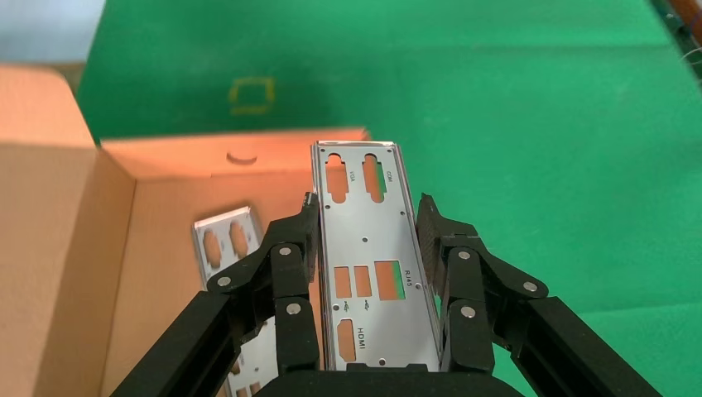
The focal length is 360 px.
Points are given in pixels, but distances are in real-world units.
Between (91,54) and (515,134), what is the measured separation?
14.23 inches

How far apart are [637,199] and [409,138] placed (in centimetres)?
17.6

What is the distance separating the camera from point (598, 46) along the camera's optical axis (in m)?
0.333

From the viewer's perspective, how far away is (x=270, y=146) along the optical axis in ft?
0.776

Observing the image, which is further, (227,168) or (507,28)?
(507,28)

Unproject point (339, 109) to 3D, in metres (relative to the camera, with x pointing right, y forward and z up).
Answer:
(-0.010, 0.291, 0.076)

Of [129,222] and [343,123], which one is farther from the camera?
[343,123]

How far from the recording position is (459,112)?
29.3 centimetres

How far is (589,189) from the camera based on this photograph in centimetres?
26.8

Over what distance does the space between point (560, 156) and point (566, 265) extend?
0.292 ft

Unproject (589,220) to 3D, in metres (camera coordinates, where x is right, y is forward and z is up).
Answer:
(0.171, 0.257, -0.013)

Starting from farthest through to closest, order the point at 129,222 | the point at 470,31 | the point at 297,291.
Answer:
the point at 470,31, the point at 129,222, the point at 297,291

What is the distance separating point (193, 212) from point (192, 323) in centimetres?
16.9

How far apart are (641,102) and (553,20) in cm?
11.3

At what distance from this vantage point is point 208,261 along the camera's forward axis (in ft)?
0.752

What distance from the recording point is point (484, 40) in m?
0.330

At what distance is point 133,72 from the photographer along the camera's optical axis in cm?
30.0

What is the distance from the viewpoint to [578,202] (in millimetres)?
263

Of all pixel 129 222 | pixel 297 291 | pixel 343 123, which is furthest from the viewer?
pixel 343 123

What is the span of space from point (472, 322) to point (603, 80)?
325 millimetres

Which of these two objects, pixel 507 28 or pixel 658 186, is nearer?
pixel 658 186

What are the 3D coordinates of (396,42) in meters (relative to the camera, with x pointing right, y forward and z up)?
(0.041, 0.327, 0.146)

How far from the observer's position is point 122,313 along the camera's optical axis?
21.7 centimetres
